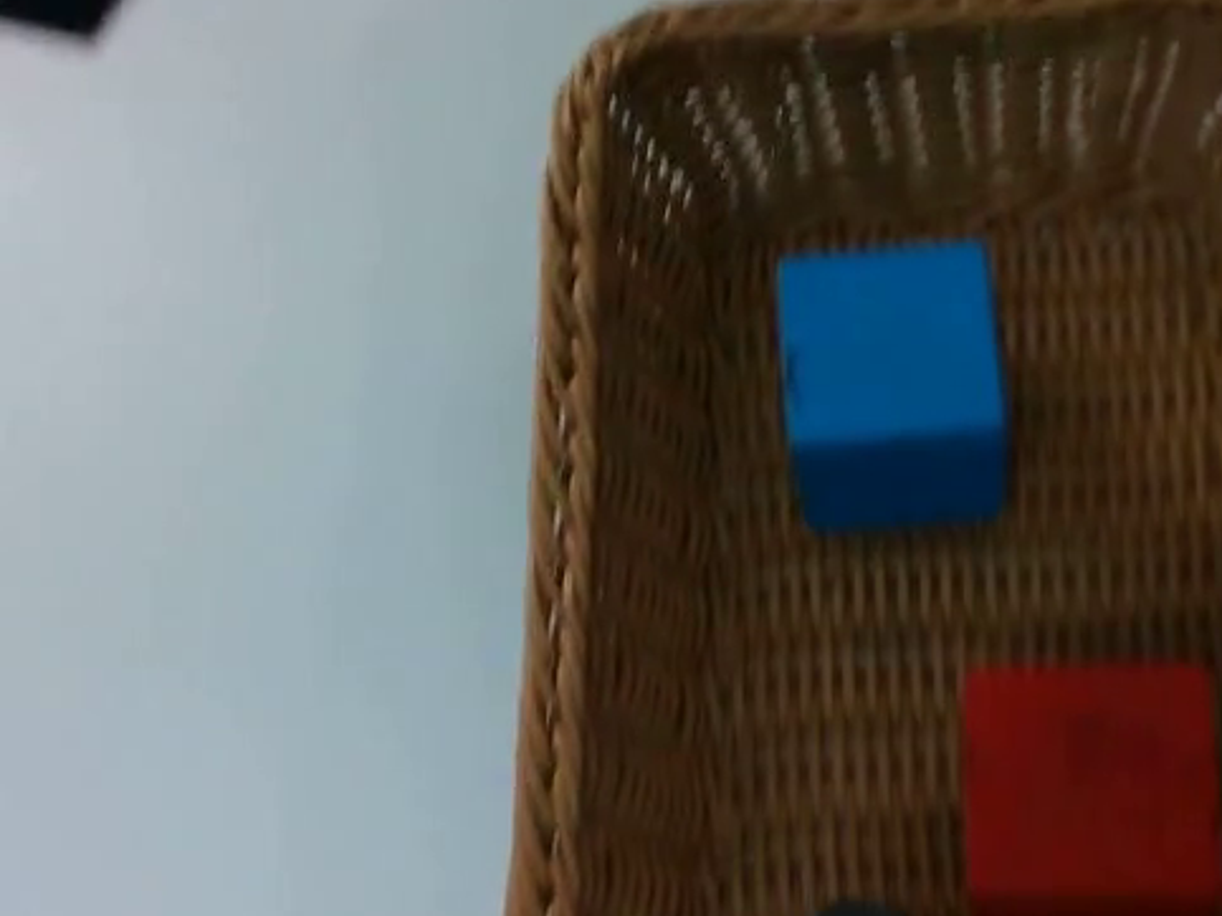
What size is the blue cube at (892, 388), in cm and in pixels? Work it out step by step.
Physical span ≈ 6.7 cm
Edges: (881, 251), (904, 528)
Apparent span = sqrt((904 - 881)^2 + (528 - 251)^2) = 278 px
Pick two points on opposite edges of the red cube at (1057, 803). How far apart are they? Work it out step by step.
Physical span ≈ 4.9 cm
Edges: (965, 803), (1220, 803)
Apparent span = 1220 - 965 = 255 px
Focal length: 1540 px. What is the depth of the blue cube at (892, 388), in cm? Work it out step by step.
Depth = focal length * physical span / apparent span = 1540 * 6.7 / 278 = 37.1 cm
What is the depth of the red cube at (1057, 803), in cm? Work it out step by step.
Depth = focal length * physical span / apparent span = 1540 * 4.9 / 255 = 29.6 cm
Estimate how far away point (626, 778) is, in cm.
33.1
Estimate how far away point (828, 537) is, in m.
0.39
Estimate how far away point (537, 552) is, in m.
0.33
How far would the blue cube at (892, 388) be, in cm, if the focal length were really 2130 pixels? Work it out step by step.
Depth = focal length * physical span / apparent span = 2130 * 6.7 / 278 = 51.3 cm
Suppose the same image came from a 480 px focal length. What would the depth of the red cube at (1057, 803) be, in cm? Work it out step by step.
Depth = focal length * physical span / apparent span = 480 * 4.9 / 255 = 9.2 cm
